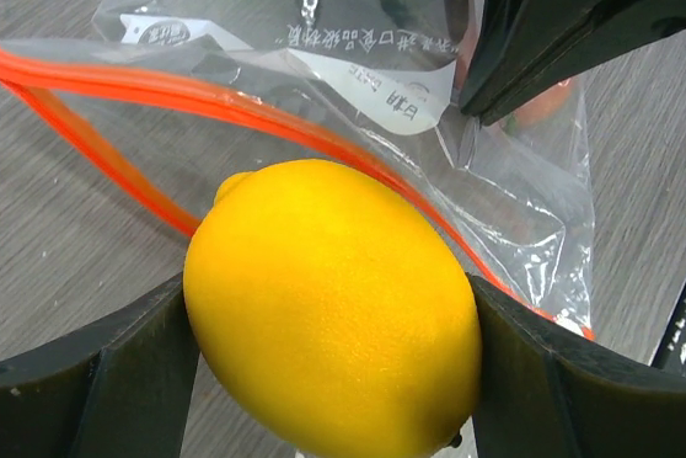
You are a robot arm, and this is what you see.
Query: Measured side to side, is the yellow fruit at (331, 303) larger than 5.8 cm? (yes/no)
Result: Yes.
